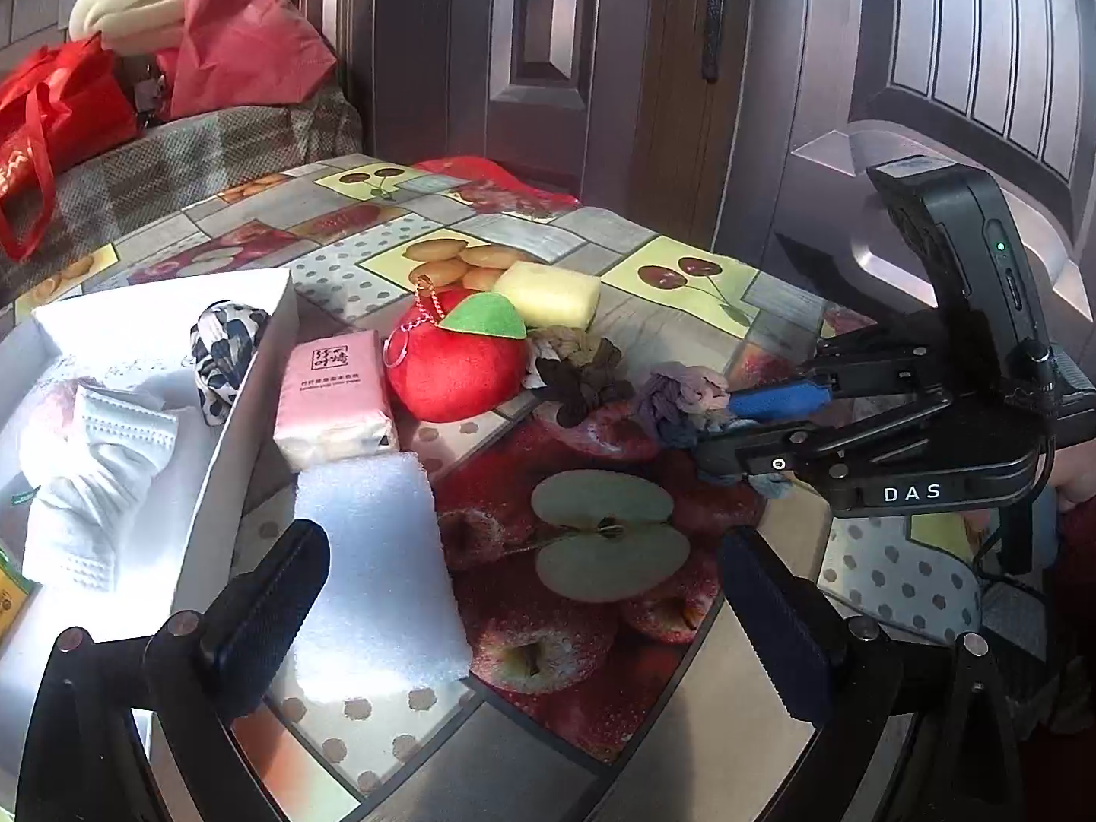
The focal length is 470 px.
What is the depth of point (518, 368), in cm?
20.8
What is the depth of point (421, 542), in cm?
14.7
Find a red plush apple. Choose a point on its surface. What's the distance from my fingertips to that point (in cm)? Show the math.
Where the fingertips would meet: pixel (520, 522), depth ≈ 13.1 cm
Red plush apple: pixel (456, 363), depth ≈ 19.1 cm
Ahead = object depth - fingertip depth = 19.1 - 13.1 = 6.0 cm
Right of the fingertips ≈ -2.6 cm
Down from the fingertips ≈ -5.0 cm
Distance = sqrt(ahead^2 + right^2 + down^2) = sqrt(6.0^2 + (-2.6)^2 + (-5.0)^2) = 8.2 cm
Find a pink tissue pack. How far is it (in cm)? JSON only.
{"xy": [335, 398], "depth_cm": 18.6}
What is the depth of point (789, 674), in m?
0.07
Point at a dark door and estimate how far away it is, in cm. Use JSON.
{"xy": [605, 55], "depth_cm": 55.9}
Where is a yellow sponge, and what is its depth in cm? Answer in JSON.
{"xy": [551, 295], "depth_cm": 26.4}
